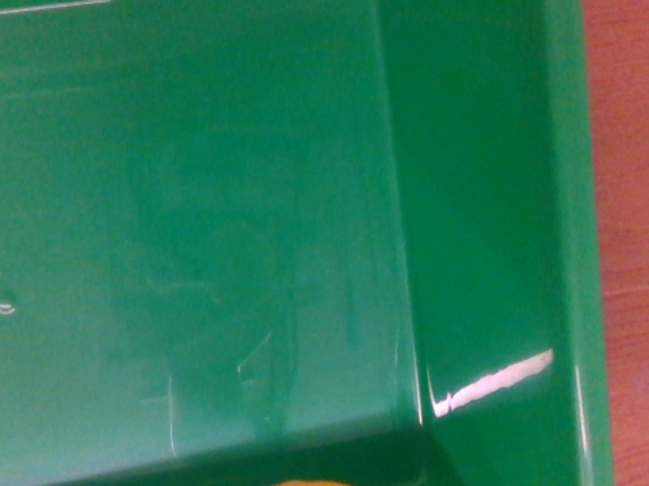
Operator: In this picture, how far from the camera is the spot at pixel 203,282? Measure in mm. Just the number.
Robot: 361
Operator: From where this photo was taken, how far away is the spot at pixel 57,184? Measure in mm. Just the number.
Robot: 347
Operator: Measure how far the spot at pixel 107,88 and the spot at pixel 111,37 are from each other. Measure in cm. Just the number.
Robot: 2.0
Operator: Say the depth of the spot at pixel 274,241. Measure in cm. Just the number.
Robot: 36.3
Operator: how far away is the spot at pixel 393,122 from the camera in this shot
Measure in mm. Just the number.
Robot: 363
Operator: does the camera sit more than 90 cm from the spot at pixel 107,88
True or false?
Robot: False
